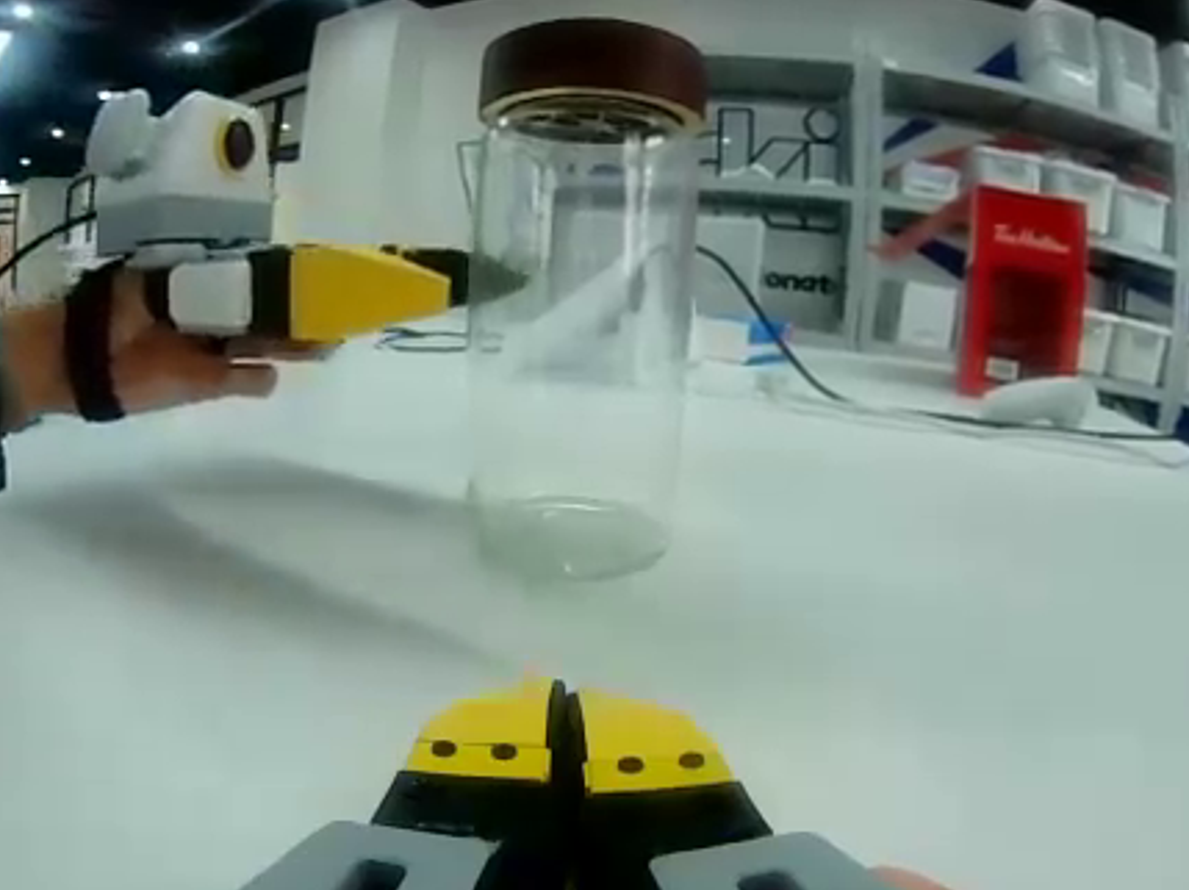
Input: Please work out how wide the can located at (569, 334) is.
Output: 7.2 centimetres
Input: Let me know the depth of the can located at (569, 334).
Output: 17.3 centimetres
